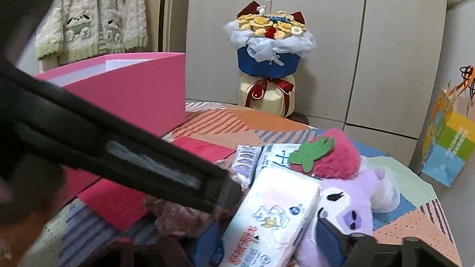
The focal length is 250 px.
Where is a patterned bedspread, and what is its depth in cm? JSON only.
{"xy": [77, 230], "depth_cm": 16.3}
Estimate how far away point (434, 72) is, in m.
0.772
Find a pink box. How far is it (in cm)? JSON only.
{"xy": [141, 88], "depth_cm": 25.9}
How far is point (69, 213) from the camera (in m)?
0.177
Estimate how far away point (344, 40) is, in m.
0.807
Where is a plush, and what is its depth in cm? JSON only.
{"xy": [345, 200], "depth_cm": 17.0}
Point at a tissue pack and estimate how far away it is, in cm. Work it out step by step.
Pixel: (262, 237)
Edge pixels: (238, 210), (297, 243)
Size in pixels = √((297 - 238)² + (243 - 210)²) = 68 px
Real size ≈ 4.2 cm
Distance from the camera = focal length · real size / size in pixels = 250 · 4.2 / 68 = 15.4 cm
